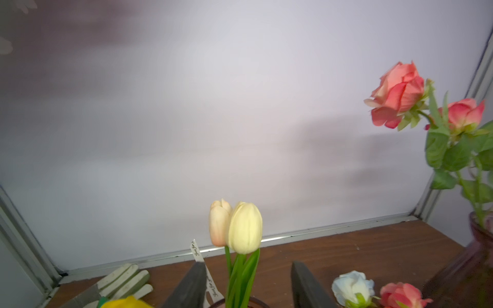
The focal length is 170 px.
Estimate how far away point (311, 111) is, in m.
0.419
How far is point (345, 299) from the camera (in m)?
0.347
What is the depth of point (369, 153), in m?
0.496
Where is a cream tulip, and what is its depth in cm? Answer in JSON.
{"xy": [244, 240], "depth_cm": 15.8}
